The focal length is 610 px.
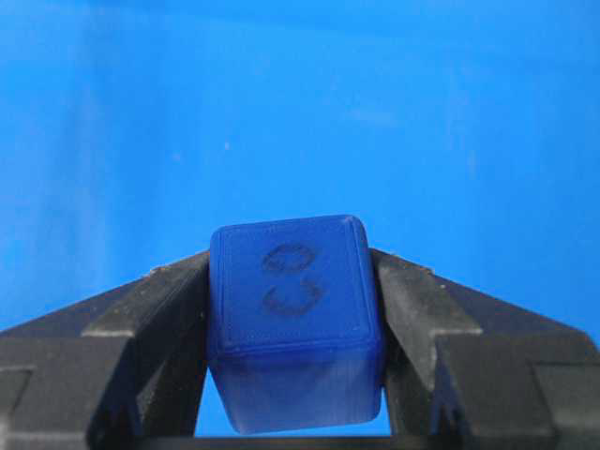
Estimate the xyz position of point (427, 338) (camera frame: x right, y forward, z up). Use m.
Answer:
(0.021, 0.097, -0.017)

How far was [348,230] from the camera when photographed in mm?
137

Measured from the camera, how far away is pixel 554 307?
36.7 cm

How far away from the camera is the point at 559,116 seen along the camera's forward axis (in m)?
0.409

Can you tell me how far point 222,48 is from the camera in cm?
41.4

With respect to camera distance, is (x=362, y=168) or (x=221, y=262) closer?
(x=221, y=262)

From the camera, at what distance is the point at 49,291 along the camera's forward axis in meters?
0.346

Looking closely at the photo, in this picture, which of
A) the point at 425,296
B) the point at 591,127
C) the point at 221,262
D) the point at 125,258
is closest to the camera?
the point at 425,296

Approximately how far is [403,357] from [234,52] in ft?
1.082

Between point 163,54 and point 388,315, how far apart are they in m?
0.332

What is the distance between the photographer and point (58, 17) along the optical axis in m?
0.411

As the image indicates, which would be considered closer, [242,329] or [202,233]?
[242,329]

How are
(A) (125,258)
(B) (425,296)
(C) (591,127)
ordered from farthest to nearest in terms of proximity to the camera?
(C) (591,127)
(A) (125,258)
(B) (425,296)

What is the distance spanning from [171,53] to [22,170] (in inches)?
4.84

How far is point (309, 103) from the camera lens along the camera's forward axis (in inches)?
15.87

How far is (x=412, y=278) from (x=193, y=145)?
28.7 centimetres

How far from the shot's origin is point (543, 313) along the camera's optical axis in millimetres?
365

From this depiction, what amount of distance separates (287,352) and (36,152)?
0.308 m

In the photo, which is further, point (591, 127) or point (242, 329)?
point (591, 127)

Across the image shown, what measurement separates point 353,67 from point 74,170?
19.5 centimetres

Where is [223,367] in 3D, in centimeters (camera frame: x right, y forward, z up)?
(-1.4, 12.2, -2.7)

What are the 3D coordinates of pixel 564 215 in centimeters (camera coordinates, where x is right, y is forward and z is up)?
(17.1, 38.7, 1.2)

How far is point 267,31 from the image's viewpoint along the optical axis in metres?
0.420
